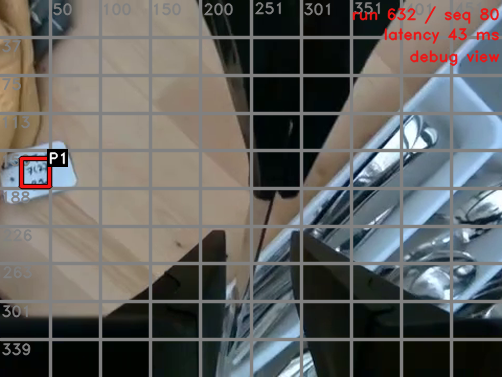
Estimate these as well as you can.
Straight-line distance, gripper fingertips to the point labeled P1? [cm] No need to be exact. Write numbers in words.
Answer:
Twenty-one centimetres.
